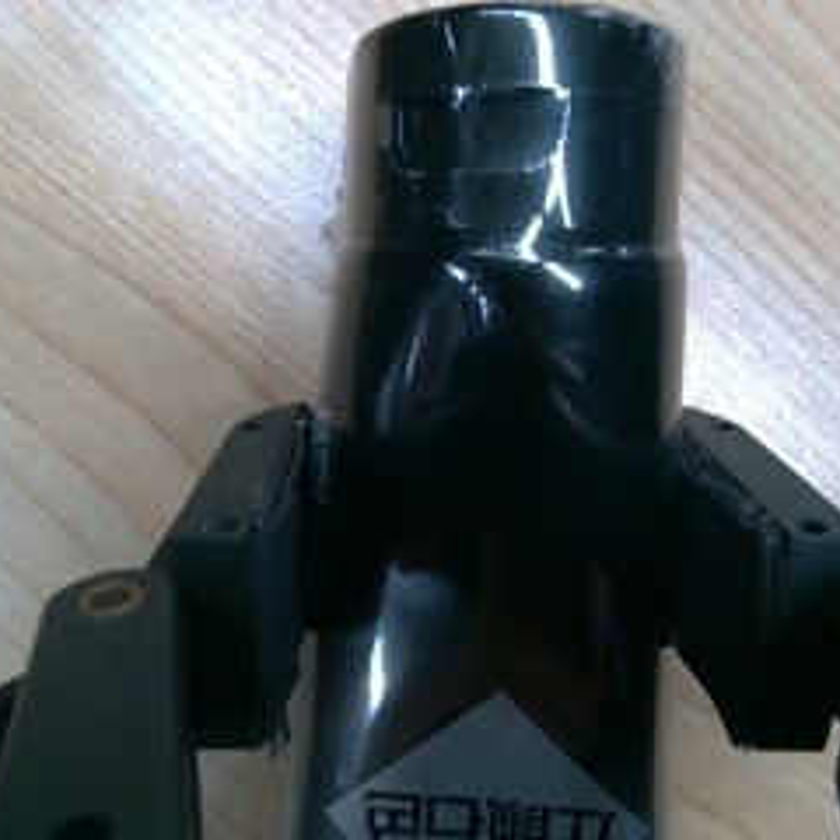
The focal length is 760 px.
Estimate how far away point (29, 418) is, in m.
0.108
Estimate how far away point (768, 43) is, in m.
0.110
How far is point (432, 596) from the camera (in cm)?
7.5
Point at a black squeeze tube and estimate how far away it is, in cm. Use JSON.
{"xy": [502, 393], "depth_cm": 7.2}
